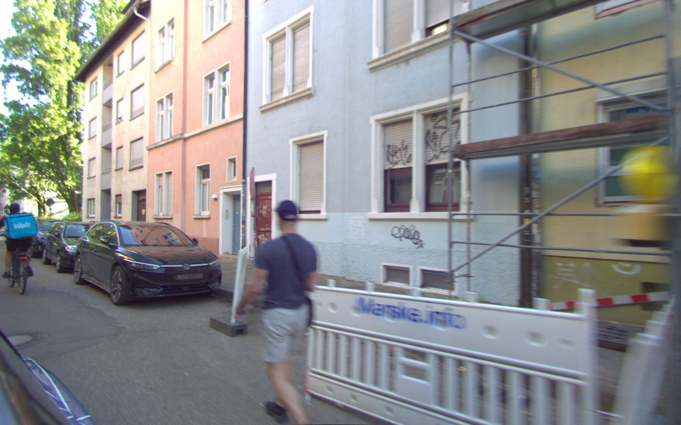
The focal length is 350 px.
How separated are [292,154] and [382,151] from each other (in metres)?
3.14

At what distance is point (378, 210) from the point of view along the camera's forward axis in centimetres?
773

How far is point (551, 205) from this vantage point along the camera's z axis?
4.65m

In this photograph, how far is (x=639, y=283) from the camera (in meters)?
4.85

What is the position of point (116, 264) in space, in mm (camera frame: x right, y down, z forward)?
(-4142, 974, 6693)

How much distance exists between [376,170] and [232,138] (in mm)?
6406

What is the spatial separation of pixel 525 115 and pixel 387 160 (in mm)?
2817

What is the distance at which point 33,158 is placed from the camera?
3408 centimetres

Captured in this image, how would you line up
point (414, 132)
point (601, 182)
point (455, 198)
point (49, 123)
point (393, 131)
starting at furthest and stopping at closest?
point (49, 123) > point (393, 131) > point (414, 132) > point (455, 198) > point (601, 182)

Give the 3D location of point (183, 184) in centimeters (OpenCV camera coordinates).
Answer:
(-631, -108, 1468)

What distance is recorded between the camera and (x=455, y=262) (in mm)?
6464

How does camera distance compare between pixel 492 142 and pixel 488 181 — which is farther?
pixel 488 181

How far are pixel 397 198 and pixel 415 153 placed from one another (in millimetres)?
1452

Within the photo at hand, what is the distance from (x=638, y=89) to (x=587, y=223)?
6.43 feet

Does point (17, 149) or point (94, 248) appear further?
point (17, 149)

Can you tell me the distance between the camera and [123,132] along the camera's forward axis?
20.4 meters

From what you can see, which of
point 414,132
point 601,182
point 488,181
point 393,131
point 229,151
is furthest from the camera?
point 229,151

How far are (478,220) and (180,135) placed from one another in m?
12.6

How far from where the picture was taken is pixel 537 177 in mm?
5697

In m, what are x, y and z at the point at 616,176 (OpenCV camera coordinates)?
(4.04, -0.49, 5.08)

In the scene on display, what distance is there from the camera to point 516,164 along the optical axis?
227 inches

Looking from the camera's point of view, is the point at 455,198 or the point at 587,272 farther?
the point at 455,198

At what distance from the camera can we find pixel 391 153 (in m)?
7.71
